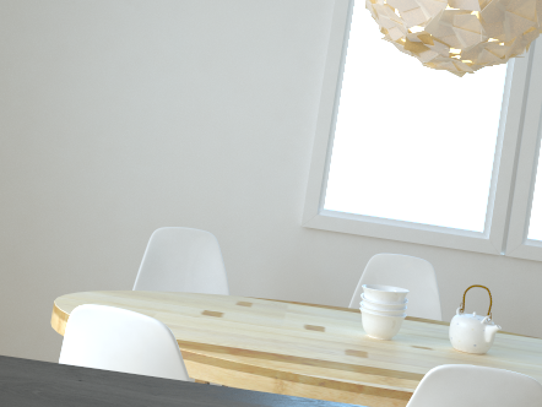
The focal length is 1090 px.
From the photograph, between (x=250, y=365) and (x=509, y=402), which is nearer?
(x=509, y=402)

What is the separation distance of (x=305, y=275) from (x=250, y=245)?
289 millimetres

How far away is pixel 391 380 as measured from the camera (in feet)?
9.53

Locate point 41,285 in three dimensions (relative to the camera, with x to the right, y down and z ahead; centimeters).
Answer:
(-104, 36, 516)

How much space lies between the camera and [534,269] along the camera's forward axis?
501 centimetres

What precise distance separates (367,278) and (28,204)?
1.71m

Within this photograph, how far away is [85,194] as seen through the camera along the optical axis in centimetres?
512

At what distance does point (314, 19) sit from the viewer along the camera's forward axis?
500 cm

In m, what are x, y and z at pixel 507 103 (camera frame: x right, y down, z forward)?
(1.09, -0.46, 4.94)

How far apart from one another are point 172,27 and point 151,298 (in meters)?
1.79

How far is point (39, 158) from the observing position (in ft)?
16.8

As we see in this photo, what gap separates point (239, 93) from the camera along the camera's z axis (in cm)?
505

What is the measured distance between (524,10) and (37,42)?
8.97 feet

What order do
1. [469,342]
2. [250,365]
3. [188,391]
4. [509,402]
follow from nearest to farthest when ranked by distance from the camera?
1. [188,391]
2. [509,402]
3. [250,365]
4. [469,342]

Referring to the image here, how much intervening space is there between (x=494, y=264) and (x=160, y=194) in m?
1.58

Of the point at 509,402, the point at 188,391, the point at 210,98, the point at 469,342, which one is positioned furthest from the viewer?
the point at 210,98

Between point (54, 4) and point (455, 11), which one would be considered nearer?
point (455, 11)

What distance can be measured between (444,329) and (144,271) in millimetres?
1156

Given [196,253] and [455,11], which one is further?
[196,253]

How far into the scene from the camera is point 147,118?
16.7 feet

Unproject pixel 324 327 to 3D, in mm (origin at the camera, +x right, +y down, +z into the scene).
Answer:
(173, 396, 3535)

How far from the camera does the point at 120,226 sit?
5.12 m

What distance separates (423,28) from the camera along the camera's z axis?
10.0ft
